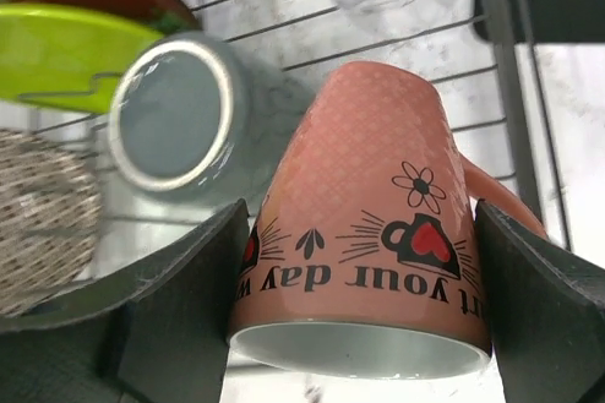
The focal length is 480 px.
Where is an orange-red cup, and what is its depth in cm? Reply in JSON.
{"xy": [370, 185], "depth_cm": 11.7}
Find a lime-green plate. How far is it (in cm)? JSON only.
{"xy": [45, 49], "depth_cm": 25.7}
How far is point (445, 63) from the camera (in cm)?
29.5
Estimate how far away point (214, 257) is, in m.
0.115
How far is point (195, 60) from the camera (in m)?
0.222
